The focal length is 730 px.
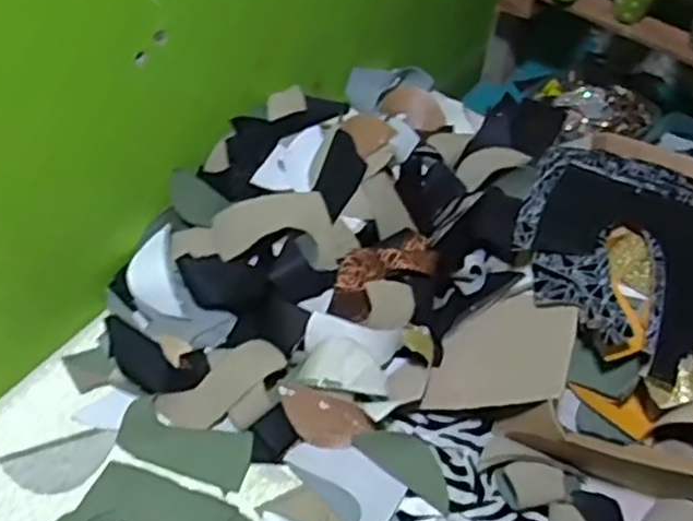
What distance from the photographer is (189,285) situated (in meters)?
0.771

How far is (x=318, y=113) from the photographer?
0.823 m

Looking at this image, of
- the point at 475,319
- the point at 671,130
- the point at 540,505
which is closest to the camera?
the point at 540,505

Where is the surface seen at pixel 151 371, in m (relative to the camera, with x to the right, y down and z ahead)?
(-0.192, 0.109, 0.727)

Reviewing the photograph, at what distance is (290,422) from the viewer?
70.8 cm

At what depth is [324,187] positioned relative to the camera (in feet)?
2.494

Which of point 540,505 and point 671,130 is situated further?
point 671,130

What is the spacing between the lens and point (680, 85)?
1.282 meters

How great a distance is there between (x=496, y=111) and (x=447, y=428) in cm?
35.3

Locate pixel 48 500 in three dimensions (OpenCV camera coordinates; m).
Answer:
(-0.270, 0.217, 0.678)

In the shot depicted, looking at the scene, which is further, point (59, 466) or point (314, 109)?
point (314, 109)

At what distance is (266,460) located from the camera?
2.293 ft

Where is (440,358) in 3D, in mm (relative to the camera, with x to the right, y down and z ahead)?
(92, 96, 724)

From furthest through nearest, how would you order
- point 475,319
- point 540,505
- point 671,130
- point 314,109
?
1. point 671,130
2. point 314,109
3. point 475,319
4. point 540,505

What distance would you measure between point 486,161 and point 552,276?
0.584ft

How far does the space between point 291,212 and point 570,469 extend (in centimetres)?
36.3

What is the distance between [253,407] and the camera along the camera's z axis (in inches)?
27.73

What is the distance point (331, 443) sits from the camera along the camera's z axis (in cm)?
70.6

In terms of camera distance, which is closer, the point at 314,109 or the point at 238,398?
the point at 238,398

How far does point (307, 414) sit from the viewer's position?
0.707m

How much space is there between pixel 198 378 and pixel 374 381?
17.2 centimetres

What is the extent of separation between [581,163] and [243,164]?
34.9 cm

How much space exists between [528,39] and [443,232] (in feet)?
2.268
